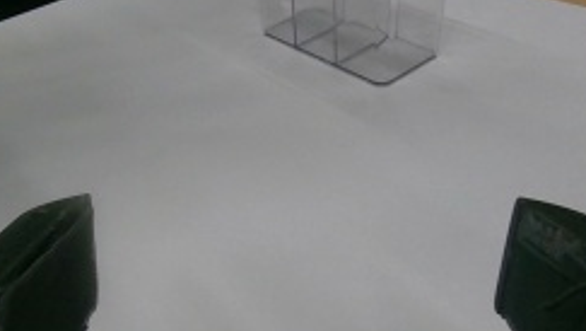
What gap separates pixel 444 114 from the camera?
32.3 cm

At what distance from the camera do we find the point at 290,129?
32.3cm

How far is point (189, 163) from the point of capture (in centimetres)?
30.5

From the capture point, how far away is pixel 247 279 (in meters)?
0.24

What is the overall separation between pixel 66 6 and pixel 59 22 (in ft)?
0.14

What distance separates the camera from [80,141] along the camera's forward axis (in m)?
0.33

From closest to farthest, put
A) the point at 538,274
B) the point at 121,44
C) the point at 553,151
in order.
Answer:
1. the point at 538,274
2. the point at 553,151
3. the point at 121,44

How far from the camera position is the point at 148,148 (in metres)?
0.32

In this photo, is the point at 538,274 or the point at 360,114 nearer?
the point at 538,274

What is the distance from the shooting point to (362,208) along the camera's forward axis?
0.874 feet

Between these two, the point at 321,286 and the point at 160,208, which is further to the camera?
the point at 160,208

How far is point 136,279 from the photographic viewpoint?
240 millimetres

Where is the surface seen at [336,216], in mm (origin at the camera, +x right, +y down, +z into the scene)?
(21, 26, 264)

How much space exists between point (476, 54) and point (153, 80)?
8.91 inches

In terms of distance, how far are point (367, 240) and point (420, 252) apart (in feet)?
0.08

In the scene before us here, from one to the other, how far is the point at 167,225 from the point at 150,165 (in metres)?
0.05

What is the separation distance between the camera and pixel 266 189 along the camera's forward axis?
282mm

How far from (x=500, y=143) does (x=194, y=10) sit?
0.29 m

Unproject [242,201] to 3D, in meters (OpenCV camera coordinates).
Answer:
(-0.027, 0.019, 0.276)

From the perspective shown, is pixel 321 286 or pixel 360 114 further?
pixel 360 114

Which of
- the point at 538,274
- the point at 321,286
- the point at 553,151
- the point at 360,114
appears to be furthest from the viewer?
the point at 360,114

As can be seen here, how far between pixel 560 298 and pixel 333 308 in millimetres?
147

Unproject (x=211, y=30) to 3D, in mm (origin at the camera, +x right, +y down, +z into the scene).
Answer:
(-68, -111, 436)
